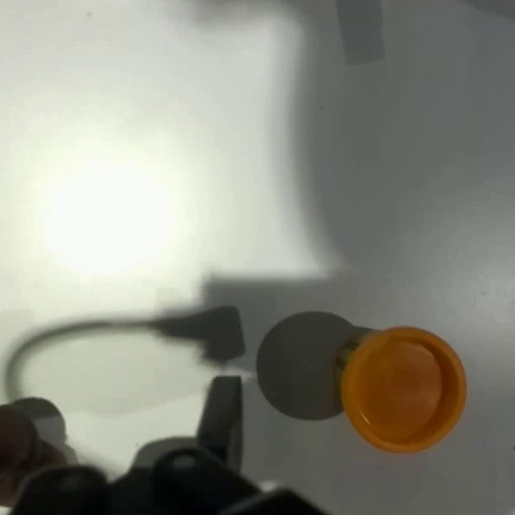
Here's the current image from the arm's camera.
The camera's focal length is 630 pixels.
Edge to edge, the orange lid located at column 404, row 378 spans five centimetres.
